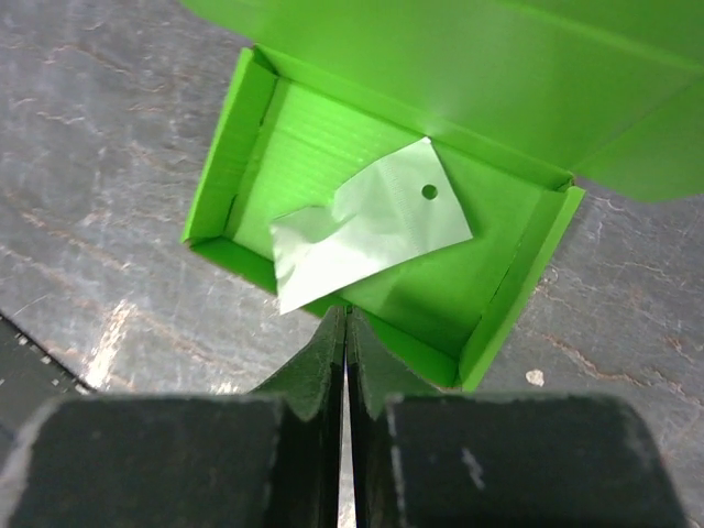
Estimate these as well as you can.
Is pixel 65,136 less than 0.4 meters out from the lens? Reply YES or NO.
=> YES
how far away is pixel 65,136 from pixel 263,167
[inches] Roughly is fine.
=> They're about 4 inches apart.
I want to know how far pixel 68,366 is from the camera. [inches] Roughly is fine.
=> It's roughly 9 inches from the lens.
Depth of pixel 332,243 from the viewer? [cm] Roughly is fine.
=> Roughly 16 centimeters from the viewpoint.
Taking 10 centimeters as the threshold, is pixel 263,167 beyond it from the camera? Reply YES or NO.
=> YES
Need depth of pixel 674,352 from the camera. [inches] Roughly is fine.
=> Roughly 6 inches.
